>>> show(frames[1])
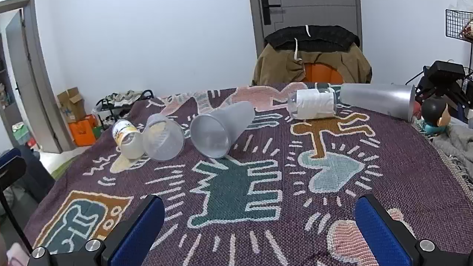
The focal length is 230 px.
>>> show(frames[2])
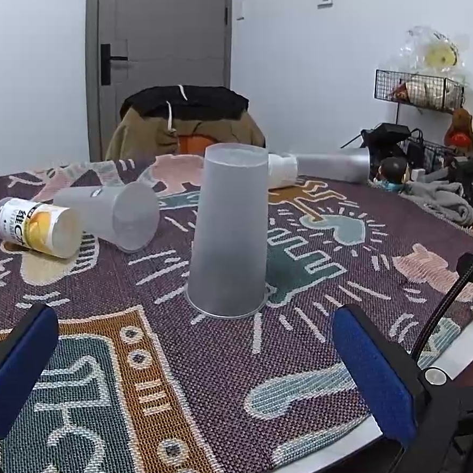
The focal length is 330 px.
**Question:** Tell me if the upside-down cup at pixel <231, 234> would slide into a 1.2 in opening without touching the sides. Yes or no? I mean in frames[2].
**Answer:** No.

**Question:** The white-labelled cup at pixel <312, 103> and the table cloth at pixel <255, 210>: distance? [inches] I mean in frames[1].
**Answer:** Just about 10.7 in.

